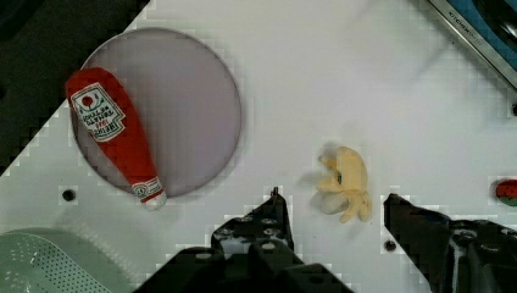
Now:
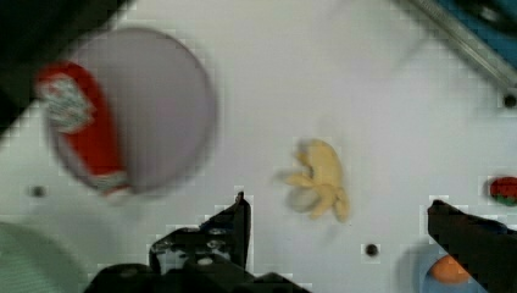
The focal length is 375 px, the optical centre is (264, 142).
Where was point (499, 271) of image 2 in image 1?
on the gripper
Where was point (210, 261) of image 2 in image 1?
on the gripper
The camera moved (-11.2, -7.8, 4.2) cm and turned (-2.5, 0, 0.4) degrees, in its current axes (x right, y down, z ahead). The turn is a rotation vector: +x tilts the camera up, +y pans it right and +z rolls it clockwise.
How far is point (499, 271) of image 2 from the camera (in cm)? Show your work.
In image 1: it moves with the camera, so can't triangulate
Depth by eye ~ 12.1 cm
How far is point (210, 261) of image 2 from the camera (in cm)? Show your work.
In image 1: it moves with the camera, so can't triangulate
Depth by eye ~ 9.9 cm
